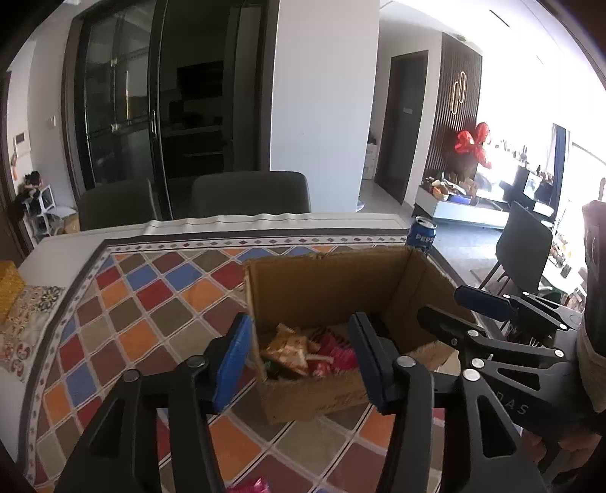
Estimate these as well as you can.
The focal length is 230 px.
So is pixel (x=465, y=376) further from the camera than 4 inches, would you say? No
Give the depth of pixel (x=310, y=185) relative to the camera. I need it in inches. ~55 inches
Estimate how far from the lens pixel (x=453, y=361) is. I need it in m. ~0.30 metres
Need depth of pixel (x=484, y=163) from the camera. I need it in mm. ~1781 millimetres
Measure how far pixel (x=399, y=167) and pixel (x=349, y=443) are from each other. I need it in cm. ~330 centimetres
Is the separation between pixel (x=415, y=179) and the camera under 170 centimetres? No
